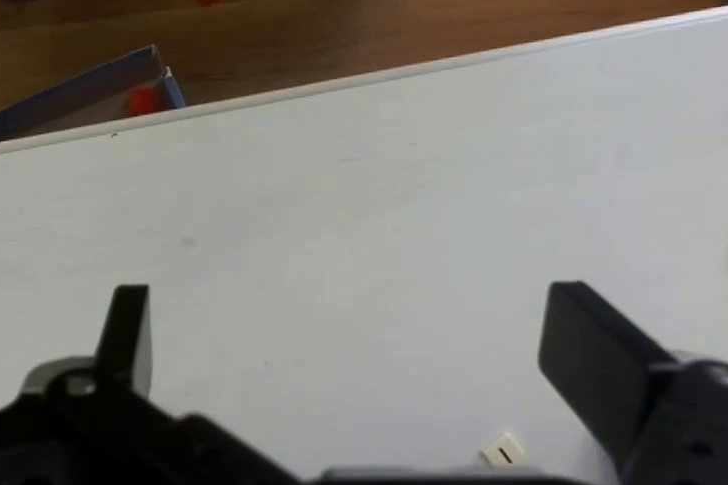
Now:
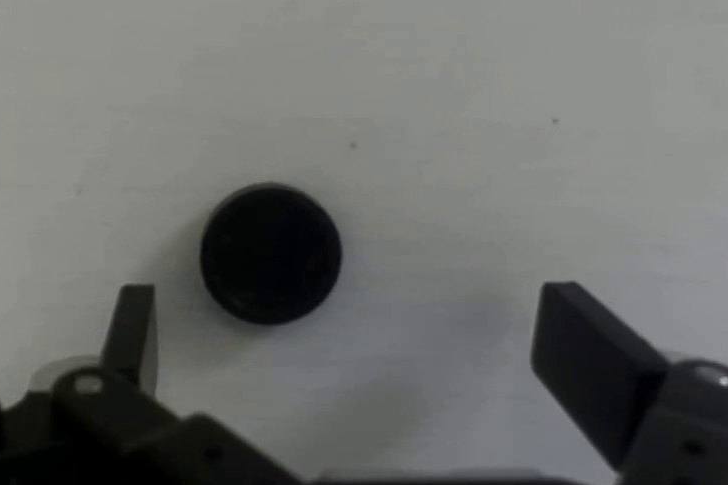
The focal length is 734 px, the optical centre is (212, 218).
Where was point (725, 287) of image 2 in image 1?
[359, 409]
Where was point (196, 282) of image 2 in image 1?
hidden
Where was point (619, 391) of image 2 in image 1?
on the gripper
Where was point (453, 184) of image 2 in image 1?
[231, 398]
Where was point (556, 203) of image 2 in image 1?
[276, 394]
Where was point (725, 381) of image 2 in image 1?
on the gripper
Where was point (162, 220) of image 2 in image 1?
hidden
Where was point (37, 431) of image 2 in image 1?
on the gripper
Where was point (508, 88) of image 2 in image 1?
[240, 354]
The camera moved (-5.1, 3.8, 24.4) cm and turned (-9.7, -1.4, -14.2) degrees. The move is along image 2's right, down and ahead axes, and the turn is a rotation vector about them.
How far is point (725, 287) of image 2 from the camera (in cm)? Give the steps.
Same point in image 1: (359, 409)
Lens distortion: small
With the camera's turn undone = (359, 409) rotated by (9.7, 1.4, 14.2) degrees = (338, 314)
Disparity in x = 338 - 725 = -387 px
Pixels from centre = 338 - 212 = 126 px
Depth = (focal length * move right - pixels from centre * move ahead) / disparity = (734 * (-5.1) - 126 * 24.4) / (-387) = (-3743.4 - 3074.4) / (-387) = -6817.8 / (-387) = 17.6 cm
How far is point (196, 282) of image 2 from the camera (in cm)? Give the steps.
Same point in image 1: hidden, so can't triangulate
Estimated depth ~ 17.0 cm
